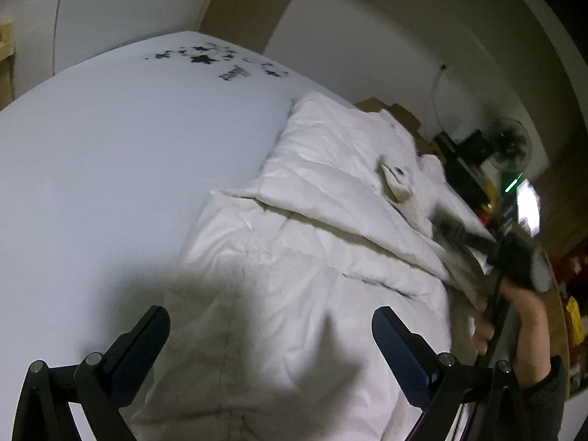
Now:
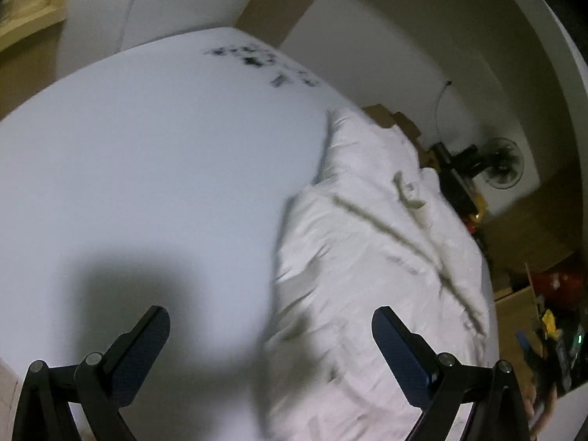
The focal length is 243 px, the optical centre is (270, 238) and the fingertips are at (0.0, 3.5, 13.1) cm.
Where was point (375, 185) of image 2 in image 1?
[342, 176]
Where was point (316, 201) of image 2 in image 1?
[226, 207]
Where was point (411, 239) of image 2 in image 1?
[397, 249]
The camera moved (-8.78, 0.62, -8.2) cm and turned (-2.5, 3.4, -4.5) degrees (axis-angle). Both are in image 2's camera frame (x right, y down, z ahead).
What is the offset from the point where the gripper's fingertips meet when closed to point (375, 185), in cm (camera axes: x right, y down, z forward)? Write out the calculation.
Match in image 1: (342, 176)
Lens distortion: too large to triangulate
Depth ≈ 31.5 cm
Right of the camera ≈ 14.8 cm
Down from the camera ≈ -7.5 cm
Offset = (right, down, depth) - fingertips = (14.8, -7.5, 31.5) - (0.0, 3.5, 13.1) = (14.8, -11.0, 18.4) cm
Between the fingers? no
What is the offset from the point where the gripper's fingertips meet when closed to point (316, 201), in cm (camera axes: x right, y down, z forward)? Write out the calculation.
Match in image 1: (226, 207)
Lens distortion: small
Corrected for the turn = (226, 207) rotated by (2.5, -3.4, 4.5) degrees = (214, 192)
Disparity in x = 214 - 316 = -102 px
Pixels from centre = 214 - 270 = -56 px
Depth = (focal length * move right - pixels from centre * move ahead) / disparity = (243 * (-8.78) - (-56) * (-8.2)) / (-102) = (-2133.54 - 459.2) / (-102) = -2592.74 / (-102) = 25.4 cm
Right of the camera ≈ 4.9 cm
Down from the camera ≈ -4.0 cm
Offset = (right, down, depth) - fingertips = (4.9, -4.0, 25.4) - (0.0, 3.5, 13.1) = (4.9, -7.5, 12.3) cm
Between the fingers? no
